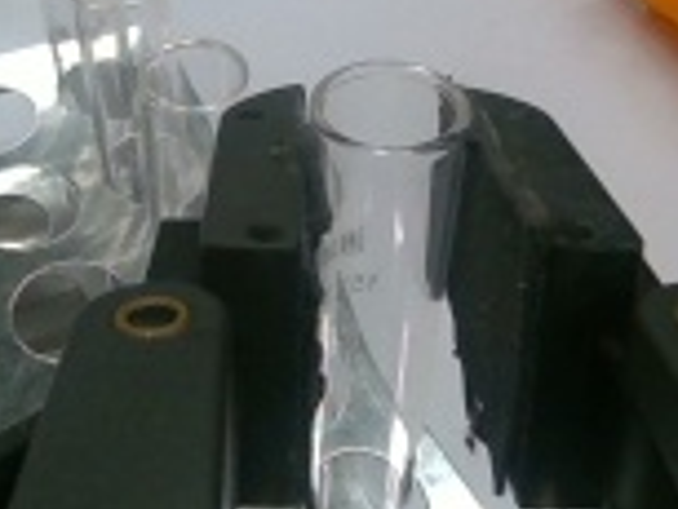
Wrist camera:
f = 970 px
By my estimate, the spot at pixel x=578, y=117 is 30.5 centimeters from the camera.
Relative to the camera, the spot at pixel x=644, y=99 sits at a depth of 31.4 centimeters.
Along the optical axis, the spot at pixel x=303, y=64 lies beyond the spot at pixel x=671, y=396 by 23.3 centimeters.
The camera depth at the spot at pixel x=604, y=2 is 34.6 centimeters.
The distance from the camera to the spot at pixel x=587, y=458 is 8.8 centimeters.
